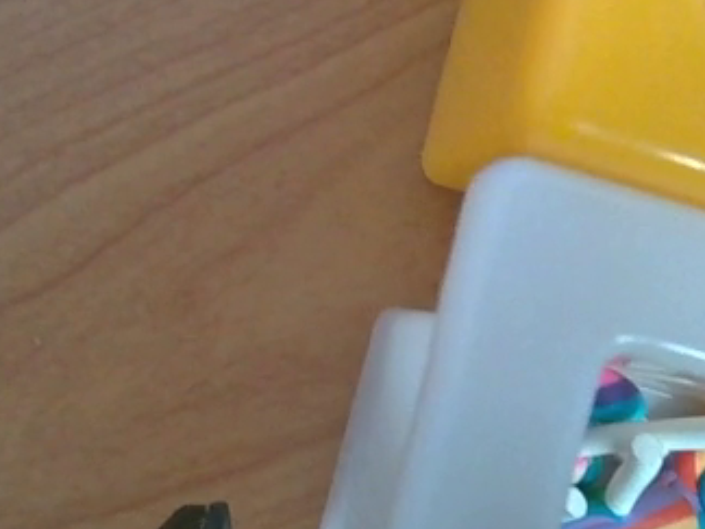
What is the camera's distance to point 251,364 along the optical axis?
12.7 centimetres

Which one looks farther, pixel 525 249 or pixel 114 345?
pixel 114 345

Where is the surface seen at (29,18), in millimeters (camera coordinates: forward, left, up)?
(123, 47, 36)

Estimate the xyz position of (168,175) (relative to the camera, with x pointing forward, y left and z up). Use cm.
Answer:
(12.6, 2.7, 1.3)

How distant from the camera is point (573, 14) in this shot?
76mm

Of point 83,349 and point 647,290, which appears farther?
point 83,349

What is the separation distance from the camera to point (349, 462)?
126 mm

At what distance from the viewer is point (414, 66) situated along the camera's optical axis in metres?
0.132

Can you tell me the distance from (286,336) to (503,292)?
6.6 centimetres

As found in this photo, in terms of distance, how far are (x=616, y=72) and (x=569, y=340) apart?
0.026 meters

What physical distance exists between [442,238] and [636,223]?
6.4cm

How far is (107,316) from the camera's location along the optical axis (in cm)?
12.4

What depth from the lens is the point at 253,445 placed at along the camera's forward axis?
127mm

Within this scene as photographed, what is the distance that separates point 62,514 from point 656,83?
0.099 metres

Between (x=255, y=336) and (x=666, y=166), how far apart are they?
70 millimetres

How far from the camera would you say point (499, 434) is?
0.216ft

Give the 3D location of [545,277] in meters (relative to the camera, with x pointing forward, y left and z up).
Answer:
(0.067, -0.015, -0.001)

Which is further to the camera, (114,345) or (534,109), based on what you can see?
(114,345)

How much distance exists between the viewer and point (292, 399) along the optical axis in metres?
0.128

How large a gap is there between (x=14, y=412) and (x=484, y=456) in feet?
0.268

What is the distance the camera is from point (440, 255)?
132 mm
